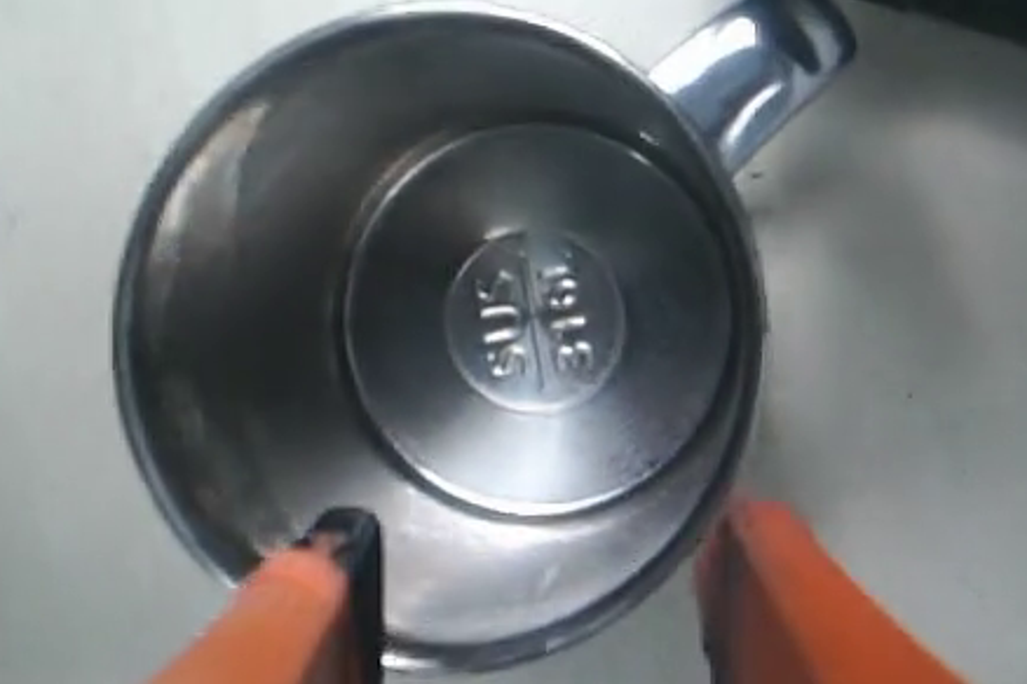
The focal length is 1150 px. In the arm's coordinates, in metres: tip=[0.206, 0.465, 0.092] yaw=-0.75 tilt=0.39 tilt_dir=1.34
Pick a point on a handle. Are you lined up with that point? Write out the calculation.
Handle: pixel (765, 52)
Spot straight below the gripper: (627, 485)
Error right in the image ≈ 0.019 m
Error up in the image ≈ 0.066 m
Image right, in the arm's axes = (cos(yaw), sin(yaw)) = (cos(-0.75), sin(-0.75)) = (0.732, -0.682)
Image up, in the arm's axes = (-sin(yaw), cos(yaw)) = (0.682, 0.732)
Move = error right × image right + error up × image up = 0.019 × (0.732, -0.682) + 0.066 × (0.682, 0.732) = (0.059, 0.035) m
Target = tip + move = (0.206, 0.465) + (0.059, 0.035) = (0.265, 0.500) m
Distance to move = √(0.059² + 0.035²) = 0.069 m
Lined up (within 0.02 m)? 0.069 ≥ 0.02, so no
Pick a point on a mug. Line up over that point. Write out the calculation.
Mug: pixel (547, 401)
Spot straight below the gripper: (627, 485)
Error right in the image ≈ -0.013 m
Error up in the image ≈ 0.011 m
Image right, in the arm's axes = (cos(yaw), sin(yaw)) = (cos(-0.75), sin(-0.75)) = (0.732, -0.682)
Image up, in the arm's axes = (-sin(yaw), cos(yaw)) = (0.682, 0.732)
Move = error right × image right + error up × image up = -0.013 × (0.732, -0.682) + 0.011 × (0.682, 0.732) = (-0.002, 0.017) m
Target = tip + move = (0.206, 0.465) + (-0.002, 0.017) = (0.204, 0.482) m
Distance to move = √((-0.002)² + 0.017²) = 0.017 m
Lined up already (within 0.02 m)? 0.017 < 0.02, so yes
